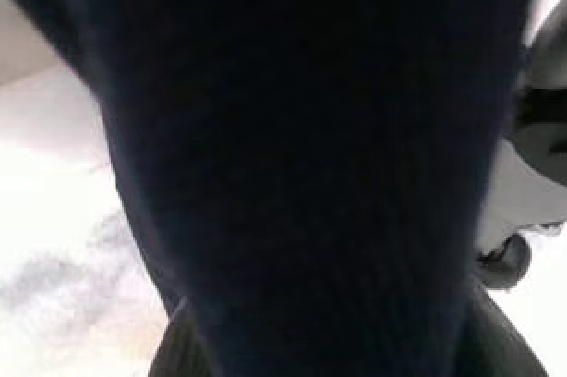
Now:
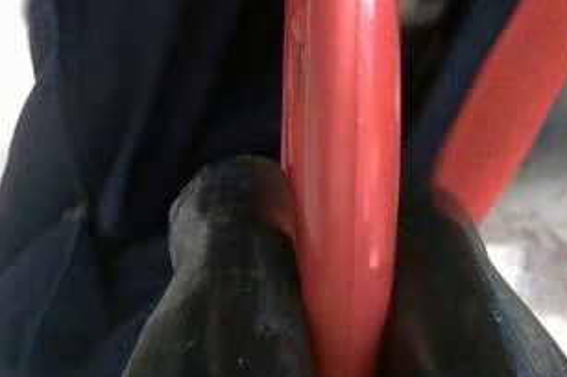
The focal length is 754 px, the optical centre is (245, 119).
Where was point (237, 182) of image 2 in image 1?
on the gripper
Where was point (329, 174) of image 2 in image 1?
moved
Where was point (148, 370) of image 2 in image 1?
on the gripper
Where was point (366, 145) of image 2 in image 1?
moved
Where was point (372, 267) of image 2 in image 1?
moved
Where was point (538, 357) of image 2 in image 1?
on the gripper
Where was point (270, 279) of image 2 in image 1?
on the gripper
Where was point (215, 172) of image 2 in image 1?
on the gripper
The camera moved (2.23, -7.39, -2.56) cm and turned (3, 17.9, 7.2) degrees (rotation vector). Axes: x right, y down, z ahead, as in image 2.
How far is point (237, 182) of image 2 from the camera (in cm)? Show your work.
Same point in image 1: it moves with the camera, so can't triangulate
Depth ≈ 8.1 cm
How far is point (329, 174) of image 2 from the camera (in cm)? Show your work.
Same point in image 1: it moved, so can't triangulate
Depth ≈ 6.5 cm
